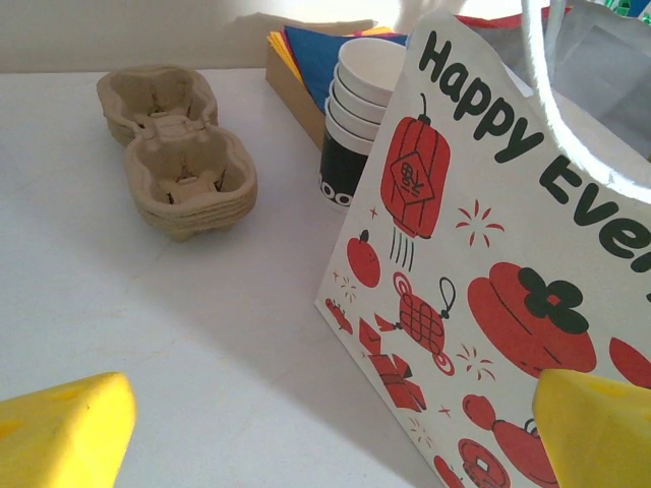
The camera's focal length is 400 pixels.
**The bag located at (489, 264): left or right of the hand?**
right

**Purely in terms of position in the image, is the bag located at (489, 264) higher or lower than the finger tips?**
higher

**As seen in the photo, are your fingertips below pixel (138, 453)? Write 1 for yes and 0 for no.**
0

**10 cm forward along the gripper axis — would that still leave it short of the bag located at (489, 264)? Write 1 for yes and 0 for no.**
0

